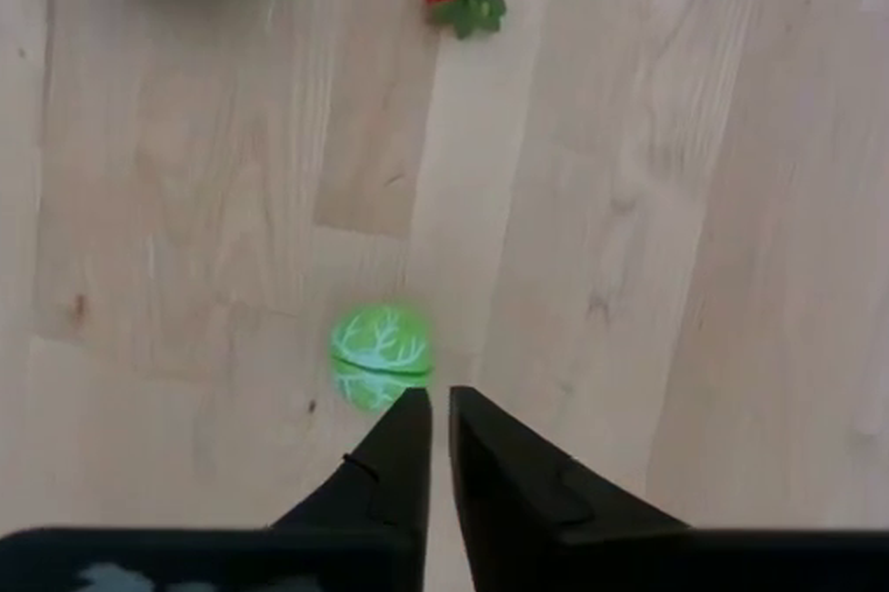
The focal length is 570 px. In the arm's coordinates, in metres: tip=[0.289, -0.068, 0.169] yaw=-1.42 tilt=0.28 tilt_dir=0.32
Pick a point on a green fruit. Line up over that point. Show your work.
Green fruit: at (380, 351)
Spot straight below the gripper: (422, 326)
Gap right in the picture ≈ -0.019 m
Gap up in the picture ≈ -0.010 m
Picture right, in the arm's axes = (cos(yaw), sin(yaw)) = (cos(-1.42), sin(-1.42)) = (0.150, -0.989)
Picture up, in the arm's axes = (-sin(yaw), cos(yaw)) = (0.989, 0.150)
Move = gap right · picture right + gap up · picture up = -0.019 · (0.150, -0.989) + (-0.010) · (0.989, 0.150) = (-0.013, 0.017) m
New position = tip + move = (0.289, -0.068) + (-0.013, 0.017) = (0.276, -0.051) m
Distance to move = √((-0.013)² + 0.017²) = 0.021 m
Lined up already (within 0.02 m)? 0.021 ≥ 0.02, so no
